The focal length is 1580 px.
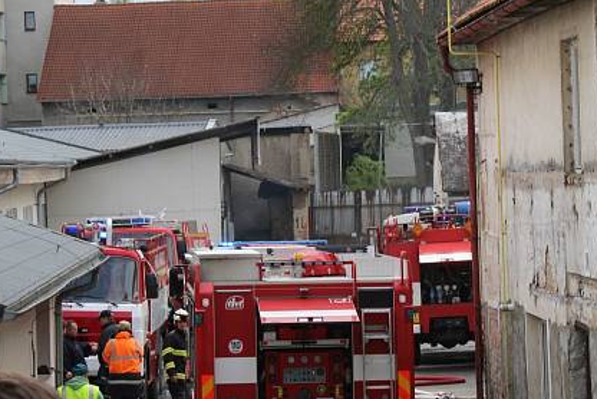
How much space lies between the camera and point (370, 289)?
17551mm

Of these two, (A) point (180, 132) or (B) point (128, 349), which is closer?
(B) point (128, 349)

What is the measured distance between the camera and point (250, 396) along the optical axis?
17.7m

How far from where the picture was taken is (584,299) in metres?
15.7

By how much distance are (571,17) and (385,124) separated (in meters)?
35.9

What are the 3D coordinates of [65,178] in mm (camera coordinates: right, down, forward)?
(-5734, -511, 38619)

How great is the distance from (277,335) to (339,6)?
33040 millimetres

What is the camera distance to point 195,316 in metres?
18.0

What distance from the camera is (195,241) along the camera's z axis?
111 feet

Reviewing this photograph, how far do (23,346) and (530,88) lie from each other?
21.5 ft

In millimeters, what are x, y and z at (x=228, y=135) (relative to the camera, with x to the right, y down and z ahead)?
(-2015, -1849, 45560)

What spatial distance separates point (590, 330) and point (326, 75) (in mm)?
51769

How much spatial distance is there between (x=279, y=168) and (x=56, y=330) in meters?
40.3

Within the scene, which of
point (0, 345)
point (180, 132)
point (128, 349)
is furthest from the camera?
point (180, 132)

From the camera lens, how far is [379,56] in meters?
51.3

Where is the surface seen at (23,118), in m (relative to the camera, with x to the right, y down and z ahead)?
(-12.40, -3.66, 70.78)

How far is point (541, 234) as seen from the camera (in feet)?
58.9

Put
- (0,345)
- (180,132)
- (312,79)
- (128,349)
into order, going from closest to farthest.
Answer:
(0,345) → (128,349) → (180,132) → (312,79)

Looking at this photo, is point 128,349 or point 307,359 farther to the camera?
point 128,349

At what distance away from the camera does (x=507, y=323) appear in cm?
2025

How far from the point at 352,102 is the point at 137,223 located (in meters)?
35.5

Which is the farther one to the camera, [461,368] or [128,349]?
[461,368]

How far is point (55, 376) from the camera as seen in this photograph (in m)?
20.4
